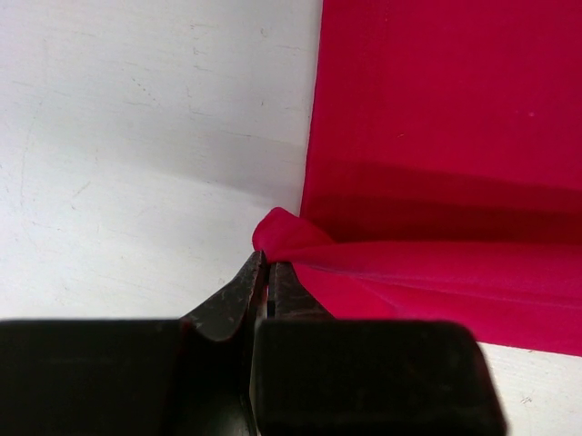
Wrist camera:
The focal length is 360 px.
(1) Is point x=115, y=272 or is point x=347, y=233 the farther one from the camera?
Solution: Point x=115, y=272.
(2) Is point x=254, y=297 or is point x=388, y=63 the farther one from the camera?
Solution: Point x=388, y=63.
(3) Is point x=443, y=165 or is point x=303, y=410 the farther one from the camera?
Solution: Point x=443, y=165.
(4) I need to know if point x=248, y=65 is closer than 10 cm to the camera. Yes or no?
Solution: No.
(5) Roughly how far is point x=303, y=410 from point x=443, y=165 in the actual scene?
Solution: Roughly 14.1 cm.
